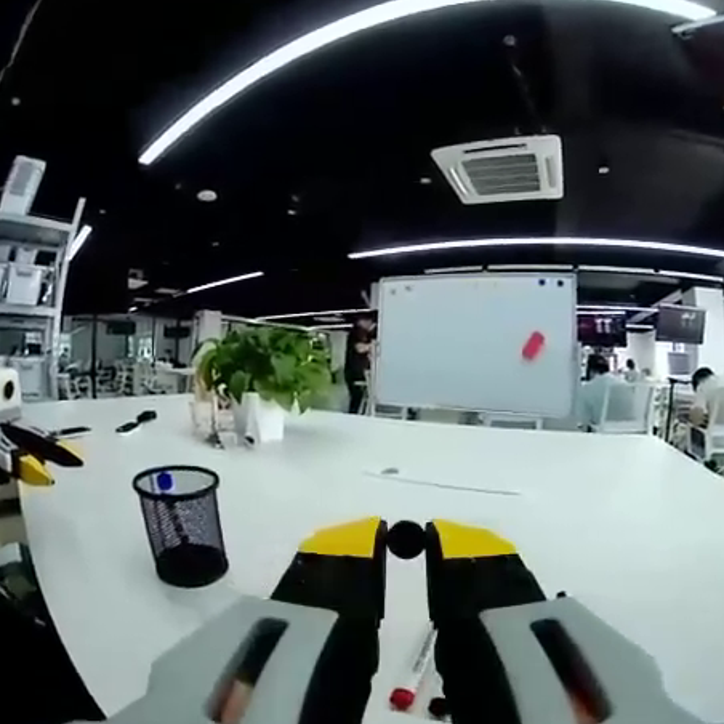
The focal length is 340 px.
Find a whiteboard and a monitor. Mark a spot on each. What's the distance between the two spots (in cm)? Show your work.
Whiteboard: at (455, 330), depth ≈ 145.0 cm
Monitor: at (679, 322), depth ≈ 234.5 cm
Gap across the image ≈ 248.9 cm
Depth gap = 234.5 − 145.0 = 89.5 cm
Straight-line distance = √(gap across the image² + depth gap²) = √(248.9² + 89.5²) = 264.5 cm
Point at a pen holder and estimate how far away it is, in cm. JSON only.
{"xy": [199, 538], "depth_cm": 23.9}
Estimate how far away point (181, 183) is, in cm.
255.9
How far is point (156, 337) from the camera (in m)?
4.956
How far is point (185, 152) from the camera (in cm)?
210.4
